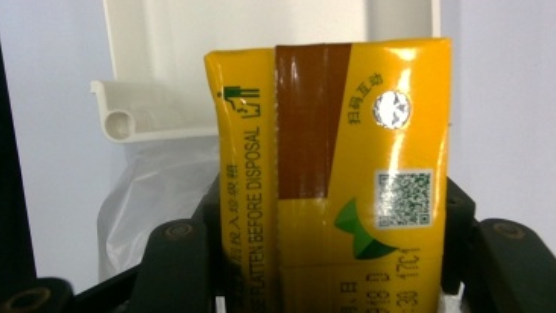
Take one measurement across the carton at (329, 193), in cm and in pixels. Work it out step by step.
True span ≈ 4.4 cm
Edges: (221, 193), (444, 193)
Span in pixels = 444 − 221 = 223 px
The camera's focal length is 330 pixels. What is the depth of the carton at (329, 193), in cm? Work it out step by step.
Distance = focal length × true span ÷ span in pixels = 330 × 4.4 ÷ 223 = 6.5 cm
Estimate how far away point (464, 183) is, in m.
0.275
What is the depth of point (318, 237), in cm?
6.4
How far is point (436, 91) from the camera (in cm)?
6.1
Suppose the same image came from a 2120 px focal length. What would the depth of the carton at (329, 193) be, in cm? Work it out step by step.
Distance = focal length × true span ÷ span in pixels = 2120 × 4.4 ÷ 223 = 41.8 cm
